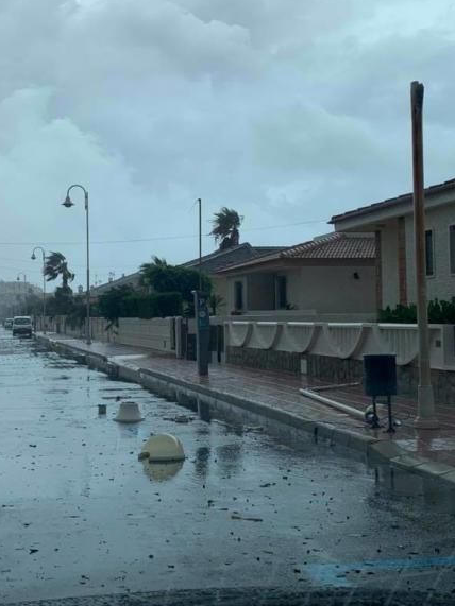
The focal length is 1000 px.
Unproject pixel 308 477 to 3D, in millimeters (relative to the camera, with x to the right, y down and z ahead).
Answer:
(958, 2053, 11855)

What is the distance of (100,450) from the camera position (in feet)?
46.2

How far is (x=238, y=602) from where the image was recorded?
22.0 feet

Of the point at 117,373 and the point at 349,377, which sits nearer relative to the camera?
the point at 349,377

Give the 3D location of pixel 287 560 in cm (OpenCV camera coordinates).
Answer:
(46, 200, 780)

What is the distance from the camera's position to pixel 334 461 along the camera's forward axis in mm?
13197

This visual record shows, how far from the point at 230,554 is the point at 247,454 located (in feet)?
18.6

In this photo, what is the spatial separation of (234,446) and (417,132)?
17.8 ft

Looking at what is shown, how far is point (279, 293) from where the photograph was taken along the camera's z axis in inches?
1788

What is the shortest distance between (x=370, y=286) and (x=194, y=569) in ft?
117

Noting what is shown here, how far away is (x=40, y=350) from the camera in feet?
181

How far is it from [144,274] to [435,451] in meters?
46.2

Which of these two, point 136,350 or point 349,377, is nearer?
point 349,377

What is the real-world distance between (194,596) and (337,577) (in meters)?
1.13

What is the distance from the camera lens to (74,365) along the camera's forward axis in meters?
38.6

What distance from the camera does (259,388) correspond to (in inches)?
922

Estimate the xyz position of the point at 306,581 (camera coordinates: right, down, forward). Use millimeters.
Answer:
(565, 1987, 7198)

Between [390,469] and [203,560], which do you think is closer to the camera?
[203,560]

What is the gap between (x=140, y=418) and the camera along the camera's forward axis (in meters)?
17.9

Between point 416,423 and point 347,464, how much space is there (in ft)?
7.74

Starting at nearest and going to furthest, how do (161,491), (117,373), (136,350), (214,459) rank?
(161,491), (214,459), (117,373), (136,350)

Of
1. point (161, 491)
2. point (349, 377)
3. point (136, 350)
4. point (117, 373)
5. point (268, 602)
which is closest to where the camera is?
point (268, 602)

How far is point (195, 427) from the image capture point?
1715cm
